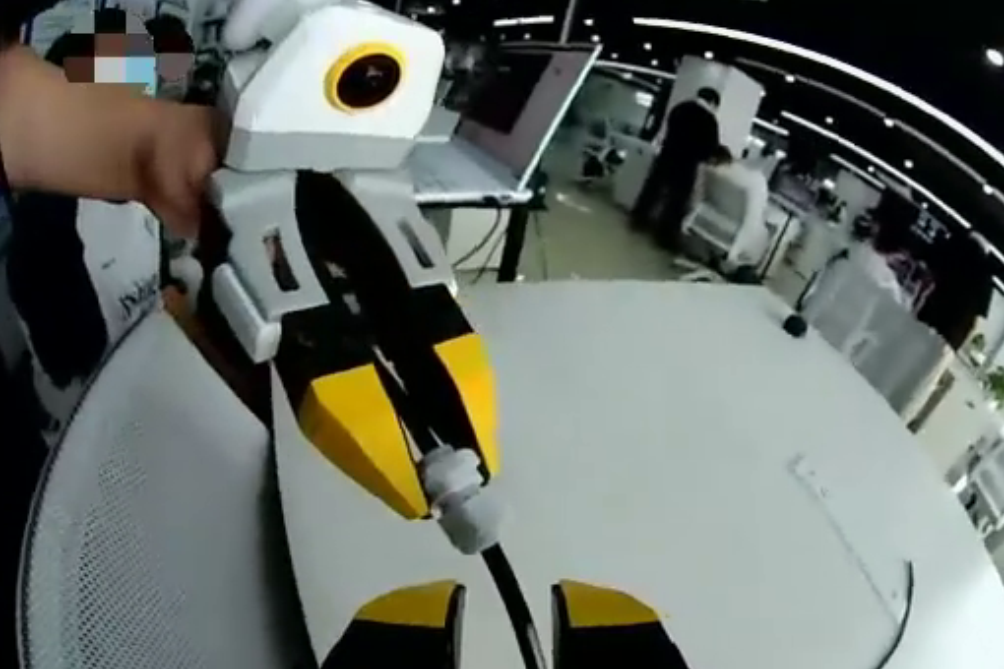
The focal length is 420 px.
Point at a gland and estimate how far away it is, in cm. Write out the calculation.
Position in the image: (461, 492)
Opposite edges: (436, 448), (486, 548)
Apparent size = √((486 − 436)² + (548 − 448)²) = 112 px
True size ≈ 3.3 cm
Distance = focal length × true size / apparent size = 420 × 3.3 / 112 = 12.4 cm
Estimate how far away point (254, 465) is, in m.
0.315
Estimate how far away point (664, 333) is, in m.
0.626
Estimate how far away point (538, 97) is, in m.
0.494
